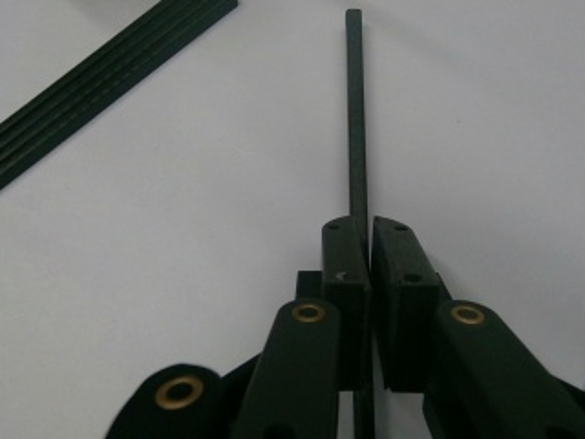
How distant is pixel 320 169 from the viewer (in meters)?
0.133

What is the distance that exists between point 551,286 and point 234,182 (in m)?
0.102

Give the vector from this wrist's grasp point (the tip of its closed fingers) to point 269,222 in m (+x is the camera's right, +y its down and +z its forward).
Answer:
(-0.025, -0.008, 0.016)

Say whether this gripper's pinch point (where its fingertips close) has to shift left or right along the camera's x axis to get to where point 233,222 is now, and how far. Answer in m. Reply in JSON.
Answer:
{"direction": "left", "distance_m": 0.036}

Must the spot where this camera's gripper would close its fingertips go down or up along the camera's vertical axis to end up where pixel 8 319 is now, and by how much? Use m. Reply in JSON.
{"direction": "down", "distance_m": 0.022}

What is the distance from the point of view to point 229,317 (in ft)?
0.382

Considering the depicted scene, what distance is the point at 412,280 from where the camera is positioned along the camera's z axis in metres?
0.074

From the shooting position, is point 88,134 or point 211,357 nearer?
point 211,357

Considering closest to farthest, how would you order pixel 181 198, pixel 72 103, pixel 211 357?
pixel 211 357 < pixel 181 198 < pixel 72 103

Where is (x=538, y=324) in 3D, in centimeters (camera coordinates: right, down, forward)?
(6.7, 2.8, 10.2)

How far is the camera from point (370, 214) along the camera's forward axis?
12.0cm

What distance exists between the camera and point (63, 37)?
7.20 inches

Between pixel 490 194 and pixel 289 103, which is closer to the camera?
pixel 490 194

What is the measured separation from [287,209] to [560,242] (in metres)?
0.082

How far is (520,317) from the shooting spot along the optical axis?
0.339 feet

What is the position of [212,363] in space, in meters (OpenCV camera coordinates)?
(-0.022, 0.040, 0.112)

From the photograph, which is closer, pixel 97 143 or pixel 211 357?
pixel 211 357

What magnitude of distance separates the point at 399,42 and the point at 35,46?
15.8 centimetres

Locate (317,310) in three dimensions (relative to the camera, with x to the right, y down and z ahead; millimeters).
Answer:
(5, 17, 72)

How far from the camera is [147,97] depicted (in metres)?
0.160

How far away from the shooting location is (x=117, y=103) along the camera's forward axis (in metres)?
0.161

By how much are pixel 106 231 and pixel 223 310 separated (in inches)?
1.98

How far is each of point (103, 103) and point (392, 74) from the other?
0.112 m

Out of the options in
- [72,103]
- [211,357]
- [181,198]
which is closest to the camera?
[211,357]

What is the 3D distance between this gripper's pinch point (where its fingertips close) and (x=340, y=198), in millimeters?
22

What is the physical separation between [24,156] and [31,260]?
41 millimetres

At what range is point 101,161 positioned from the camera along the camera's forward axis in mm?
149
